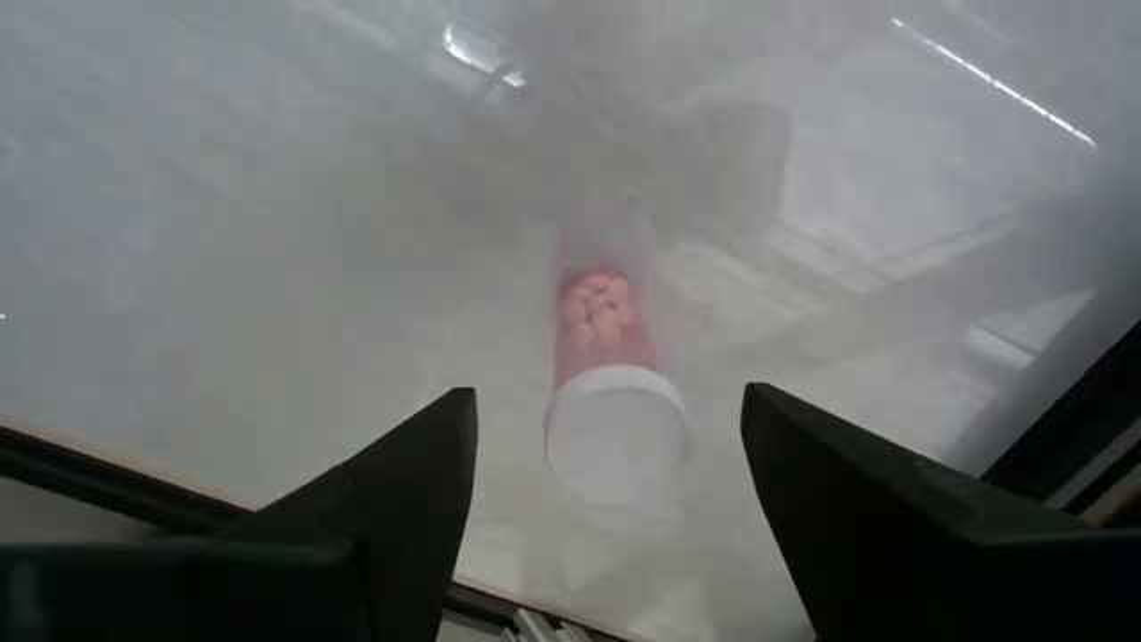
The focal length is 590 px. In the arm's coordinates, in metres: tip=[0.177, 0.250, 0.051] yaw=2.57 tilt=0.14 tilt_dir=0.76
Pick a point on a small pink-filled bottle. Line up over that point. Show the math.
Small pink-filled bottle: at (615, 412)
Going straight down, the gripper lands at: (623, 417)
Gap right in the picture: about -0.001 m
Gap up in the picture: about 0.002 m
Picture right, in the arm's axes = (cos(yaw), sin(yaw)) = (cos(2.57), sin(2.57)) = (-0.841, 0.541)
Picture up, in the arm's axes = (-sin(yaw), cos(yaw)) = (-0.541, -0.841)
Move = gap right * picture right + gap up * picture up = -0.001 * (-0.841, 0.541) + 0.002 * (-0.541, -0.841) = (0.000, -0.002) m
Goal = tip + move = (0.177, 0.250) + (0.000, -0.002) = (0.177, 0.248) m
Distance to move = sqrt(0.000^2 + (-0.002)^2) = 0.002 m
Lined up already (within 0.02 m)? 0.002 < 0.02, so yes
